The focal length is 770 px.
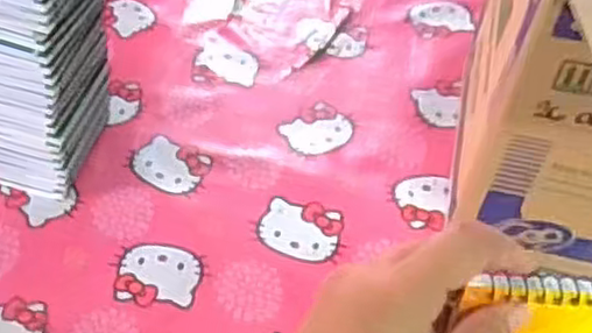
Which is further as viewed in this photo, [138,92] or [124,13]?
[124,13]

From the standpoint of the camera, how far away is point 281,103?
2.943 feet

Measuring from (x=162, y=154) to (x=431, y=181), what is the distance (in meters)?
0.280

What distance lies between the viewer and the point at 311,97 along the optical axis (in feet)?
2.985

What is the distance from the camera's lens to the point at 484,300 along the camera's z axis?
333 mm

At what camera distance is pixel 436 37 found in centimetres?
100.2

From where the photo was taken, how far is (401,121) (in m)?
0.894

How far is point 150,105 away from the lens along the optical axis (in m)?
0.869

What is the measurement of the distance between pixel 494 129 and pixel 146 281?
0.328 metres

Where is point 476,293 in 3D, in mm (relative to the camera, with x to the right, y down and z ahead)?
(71, 52, 335)

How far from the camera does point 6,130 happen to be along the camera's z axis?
717mm

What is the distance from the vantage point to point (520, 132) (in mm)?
665

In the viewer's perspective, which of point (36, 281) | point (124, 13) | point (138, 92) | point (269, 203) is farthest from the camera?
point (124, 13)

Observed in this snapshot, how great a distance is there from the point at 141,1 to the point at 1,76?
35.4 centimetres

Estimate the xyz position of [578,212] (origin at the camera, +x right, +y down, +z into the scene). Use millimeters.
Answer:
(233, 40, 717)

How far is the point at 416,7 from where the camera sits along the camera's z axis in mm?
1040

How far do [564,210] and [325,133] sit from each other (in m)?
0.256

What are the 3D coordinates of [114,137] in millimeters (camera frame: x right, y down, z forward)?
(-199, -32, 829)

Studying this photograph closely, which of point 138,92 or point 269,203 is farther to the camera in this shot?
point 138,92

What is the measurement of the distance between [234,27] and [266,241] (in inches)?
13.16

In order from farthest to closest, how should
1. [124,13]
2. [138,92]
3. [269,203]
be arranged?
[124,13] > [138,92] > [269,203]

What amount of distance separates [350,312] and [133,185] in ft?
1.698
